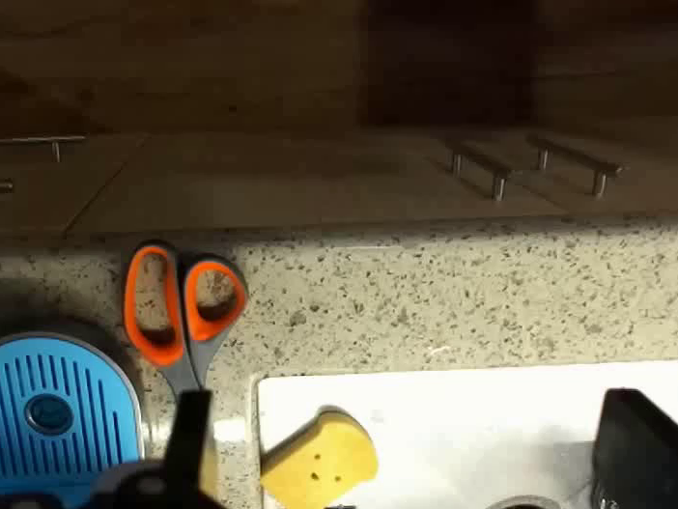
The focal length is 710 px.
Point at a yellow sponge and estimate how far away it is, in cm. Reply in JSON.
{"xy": [324, 460], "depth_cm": 65.5}
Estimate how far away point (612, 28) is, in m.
1.217
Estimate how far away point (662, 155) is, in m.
0.726
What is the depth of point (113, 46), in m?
1.189
